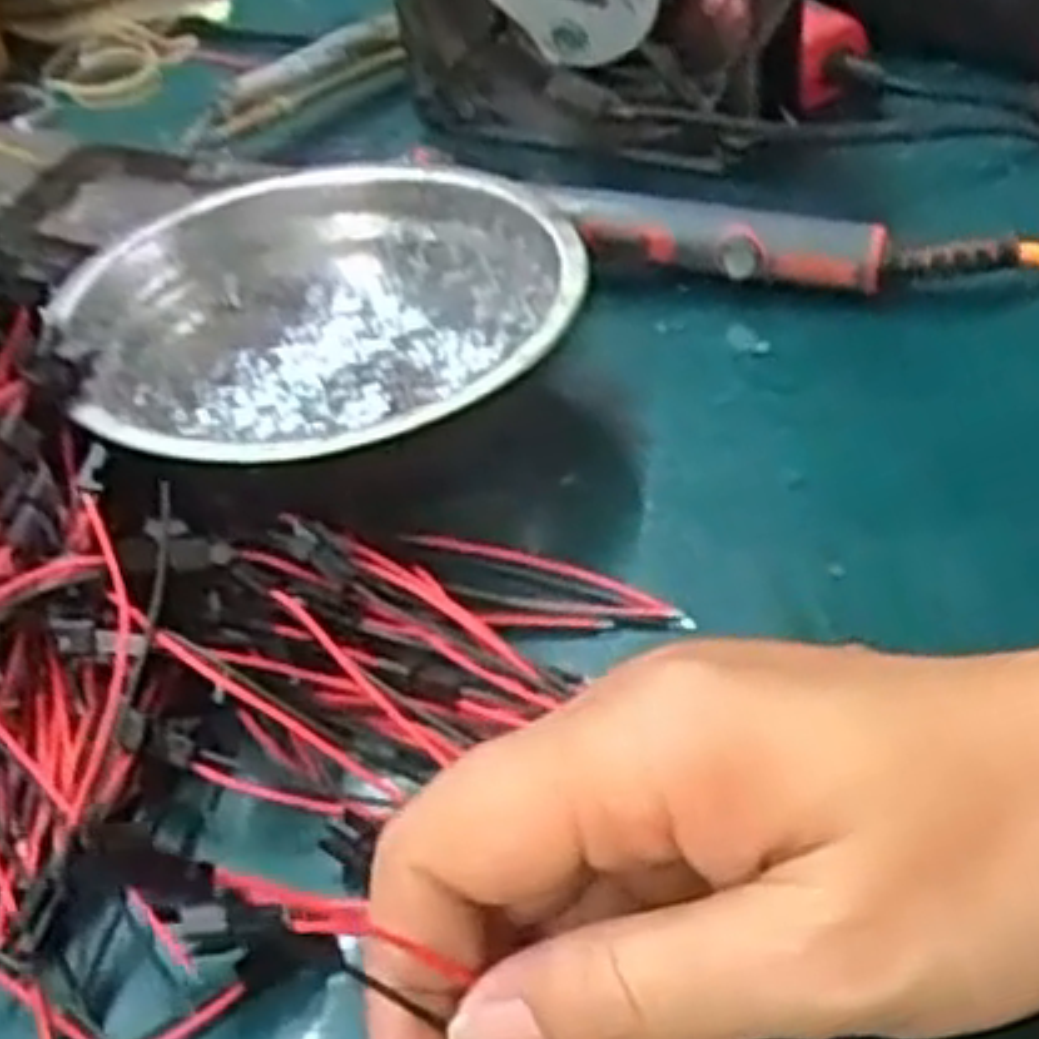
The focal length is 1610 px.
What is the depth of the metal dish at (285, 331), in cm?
40.0
